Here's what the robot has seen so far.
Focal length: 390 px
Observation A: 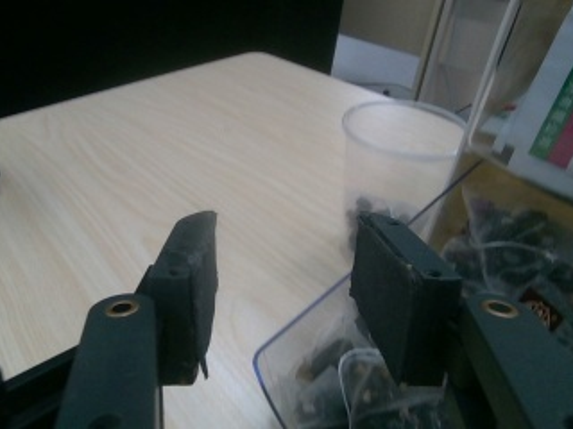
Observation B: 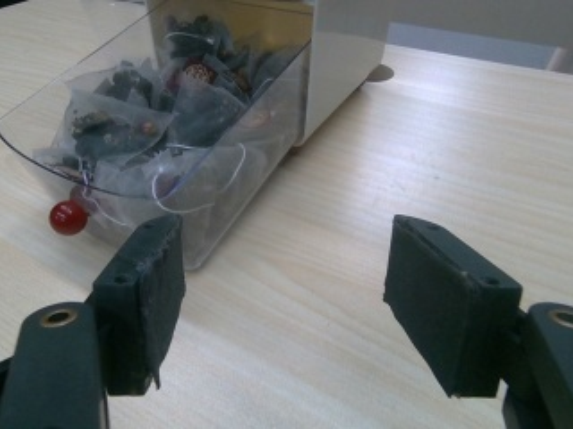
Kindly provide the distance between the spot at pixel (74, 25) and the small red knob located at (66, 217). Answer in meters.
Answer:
The distance is about 0.424 m.
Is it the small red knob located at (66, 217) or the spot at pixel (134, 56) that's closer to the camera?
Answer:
Pretty sure it's the small red knob located at (66, 217).
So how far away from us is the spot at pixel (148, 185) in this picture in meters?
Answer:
The camera is 0.168 m from the spot at pixel (148, 185).
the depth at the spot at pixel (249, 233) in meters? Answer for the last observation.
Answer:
That's 0.226 m.
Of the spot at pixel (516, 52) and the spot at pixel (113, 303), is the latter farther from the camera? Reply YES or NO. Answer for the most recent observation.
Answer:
NO
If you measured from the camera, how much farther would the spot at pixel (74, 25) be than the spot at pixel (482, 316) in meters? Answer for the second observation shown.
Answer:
By about 0.406 m.
